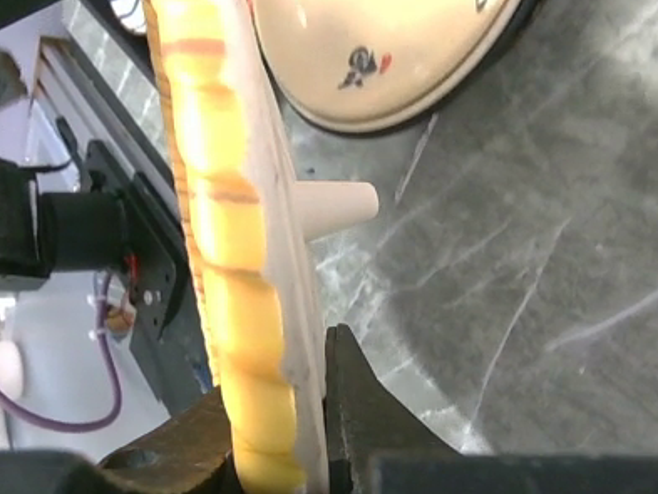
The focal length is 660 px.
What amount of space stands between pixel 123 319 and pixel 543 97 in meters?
0.411

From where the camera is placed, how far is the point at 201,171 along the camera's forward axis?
0.061 metres

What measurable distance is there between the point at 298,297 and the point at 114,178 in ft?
1.690

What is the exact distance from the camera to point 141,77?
52.0cm

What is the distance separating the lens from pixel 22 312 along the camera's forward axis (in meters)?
0.821

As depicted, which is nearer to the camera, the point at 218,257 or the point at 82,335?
the point at 218,257

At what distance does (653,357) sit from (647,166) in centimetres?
6.2

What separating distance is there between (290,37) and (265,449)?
0.262 metres

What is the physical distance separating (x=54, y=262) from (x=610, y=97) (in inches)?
15.63

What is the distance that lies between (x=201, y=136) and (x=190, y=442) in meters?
0.040

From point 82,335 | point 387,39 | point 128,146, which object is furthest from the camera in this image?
point 82,335

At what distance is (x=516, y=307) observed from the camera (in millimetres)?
253

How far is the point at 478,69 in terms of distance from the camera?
226 millimetres

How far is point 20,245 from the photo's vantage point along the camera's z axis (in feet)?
1.463

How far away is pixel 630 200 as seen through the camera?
0.711 ft

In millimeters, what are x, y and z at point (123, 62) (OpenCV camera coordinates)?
(-171, -153, 546)

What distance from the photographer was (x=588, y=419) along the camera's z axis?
9.08 inches

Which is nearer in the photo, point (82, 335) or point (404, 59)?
point (404, 59)

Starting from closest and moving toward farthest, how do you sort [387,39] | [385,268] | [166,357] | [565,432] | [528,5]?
[528,5], [565,432], [387,39], [385,268], [166,357]

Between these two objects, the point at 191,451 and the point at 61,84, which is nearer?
the point at 191,451

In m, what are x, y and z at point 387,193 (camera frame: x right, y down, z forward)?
(0.027, -0.025, 0.307)

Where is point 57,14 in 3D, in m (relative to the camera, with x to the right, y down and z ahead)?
(-0.280, -0.240, 0.679)

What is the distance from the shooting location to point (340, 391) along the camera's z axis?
0.331ft
